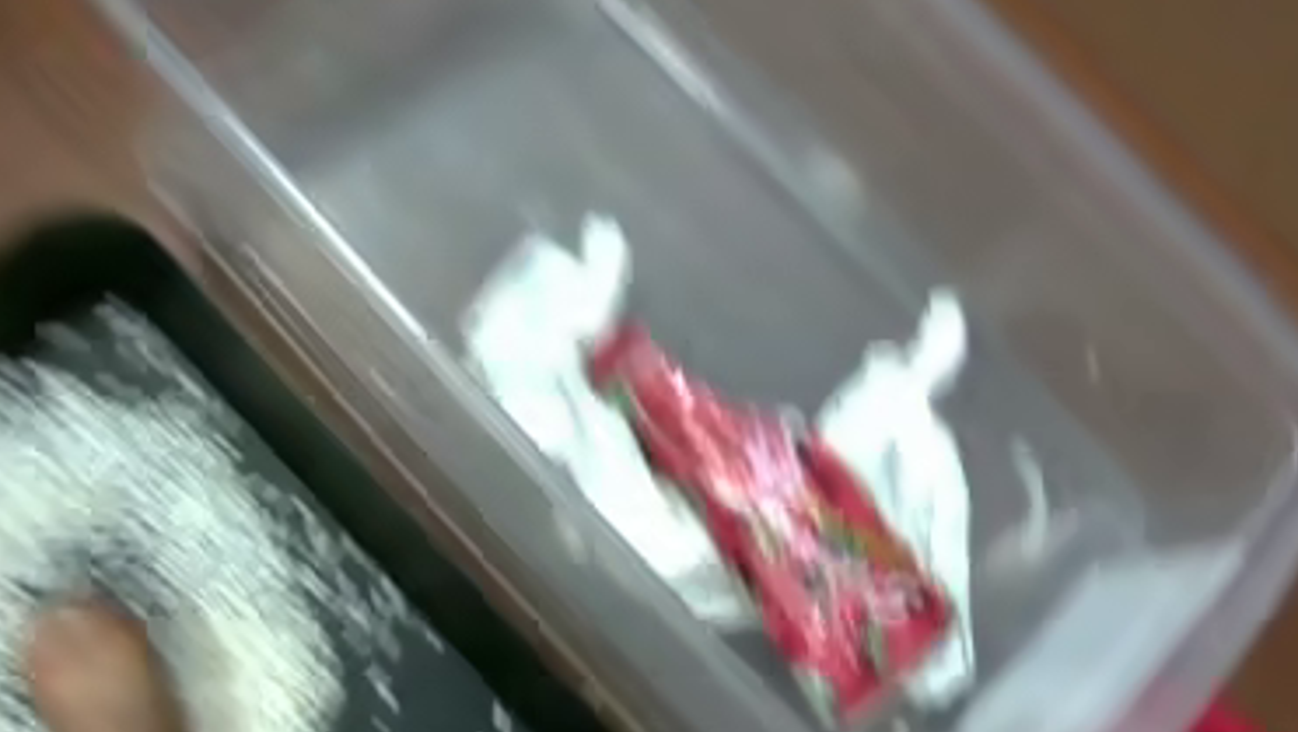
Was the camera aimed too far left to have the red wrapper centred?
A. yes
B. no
A

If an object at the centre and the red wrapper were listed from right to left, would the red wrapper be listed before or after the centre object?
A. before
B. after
A

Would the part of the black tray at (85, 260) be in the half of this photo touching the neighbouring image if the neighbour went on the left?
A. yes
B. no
A

